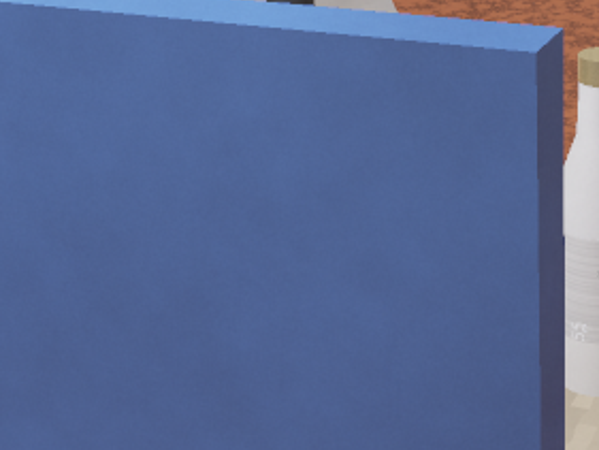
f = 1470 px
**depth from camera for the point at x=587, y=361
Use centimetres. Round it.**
~97 cm

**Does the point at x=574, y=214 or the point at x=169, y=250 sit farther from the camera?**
the point at x=574, y=214

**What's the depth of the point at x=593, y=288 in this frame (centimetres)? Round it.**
~95 cm

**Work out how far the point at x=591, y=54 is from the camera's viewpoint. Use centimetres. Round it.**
~91 cm

